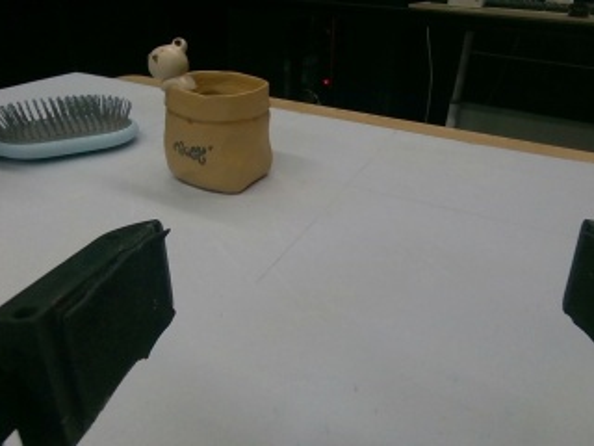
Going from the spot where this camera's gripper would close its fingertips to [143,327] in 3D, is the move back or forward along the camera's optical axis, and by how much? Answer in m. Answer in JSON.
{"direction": "back", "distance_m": 0.032}

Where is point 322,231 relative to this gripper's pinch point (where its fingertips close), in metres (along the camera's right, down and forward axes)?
(-0.001, -0.001, 0.163)

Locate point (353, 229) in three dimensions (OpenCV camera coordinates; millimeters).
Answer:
(39, 4, 276)

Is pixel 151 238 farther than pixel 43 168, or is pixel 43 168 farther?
pixel 43 168

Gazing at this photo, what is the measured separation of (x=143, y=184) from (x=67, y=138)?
99mm

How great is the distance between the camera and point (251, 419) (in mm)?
162

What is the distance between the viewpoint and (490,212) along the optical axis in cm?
29.0

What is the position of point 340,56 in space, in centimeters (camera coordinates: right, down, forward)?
(21.6, -81.1, 195.2)

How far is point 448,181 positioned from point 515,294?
143mm

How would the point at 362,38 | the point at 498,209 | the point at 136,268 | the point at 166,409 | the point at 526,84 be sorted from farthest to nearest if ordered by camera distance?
1. the point at 362,38
2. the point at 526,84
3. the point at 498,209
4. the point at 166,409
5. the point at 136,268

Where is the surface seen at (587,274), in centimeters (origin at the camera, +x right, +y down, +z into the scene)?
(6.3, 1.1, 8.2)

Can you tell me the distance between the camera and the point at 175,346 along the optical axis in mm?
194

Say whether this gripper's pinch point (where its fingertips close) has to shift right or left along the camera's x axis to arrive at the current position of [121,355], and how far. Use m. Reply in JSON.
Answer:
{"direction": "left", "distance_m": 0.049}

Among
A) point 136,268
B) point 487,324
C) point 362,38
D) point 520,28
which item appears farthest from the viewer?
point 362,38

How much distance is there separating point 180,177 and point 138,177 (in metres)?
0.044

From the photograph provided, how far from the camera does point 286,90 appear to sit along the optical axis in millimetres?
1822

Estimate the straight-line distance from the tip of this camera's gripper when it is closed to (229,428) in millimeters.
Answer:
99

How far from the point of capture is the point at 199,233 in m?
0.275

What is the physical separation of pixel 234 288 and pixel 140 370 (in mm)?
63

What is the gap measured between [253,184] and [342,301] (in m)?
0.150

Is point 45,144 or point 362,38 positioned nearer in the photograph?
point 45,144

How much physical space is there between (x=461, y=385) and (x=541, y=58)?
1658 millimetres

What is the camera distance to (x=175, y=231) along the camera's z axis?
277mm

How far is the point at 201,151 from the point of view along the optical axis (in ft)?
0.992

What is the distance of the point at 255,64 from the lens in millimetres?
1591

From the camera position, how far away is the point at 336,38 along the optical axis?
195.0 centimetres
